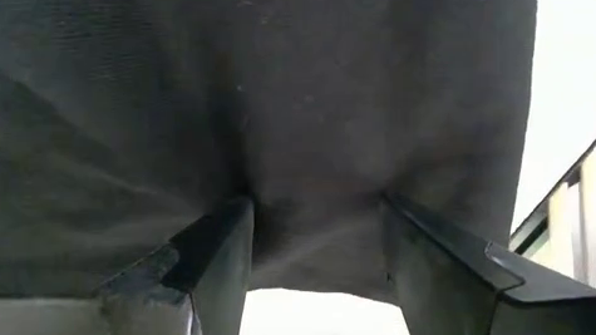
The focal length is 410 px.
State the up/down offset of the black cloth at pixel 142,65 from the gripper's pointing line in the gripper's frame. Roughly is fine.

Up by 0.04 metres

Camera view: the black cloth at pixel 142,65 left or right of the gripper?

Left

